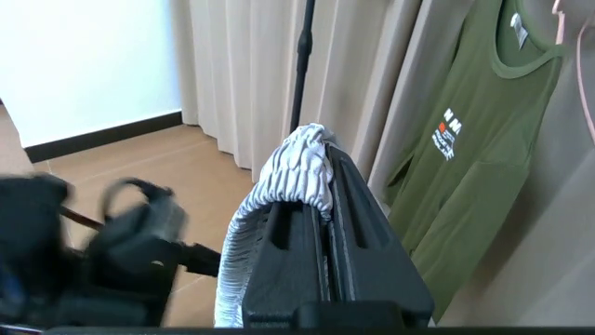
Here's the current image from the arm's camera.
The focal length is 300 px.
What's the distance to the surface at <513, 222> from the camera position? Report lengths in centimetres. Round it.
66 centimetres or so.
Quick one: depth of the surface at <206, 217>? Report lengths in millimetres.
Around 1265 millimetres.
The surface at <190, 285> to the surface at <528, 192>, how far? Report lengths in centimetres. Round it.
Around 101 centimetres.
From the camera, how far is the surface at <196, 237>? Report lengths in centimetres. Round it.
Its depth is about 119 centimetres.
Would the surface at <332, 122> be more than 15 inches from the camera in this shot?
Yep
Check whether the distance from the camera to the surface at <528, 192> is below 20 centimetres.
Nope
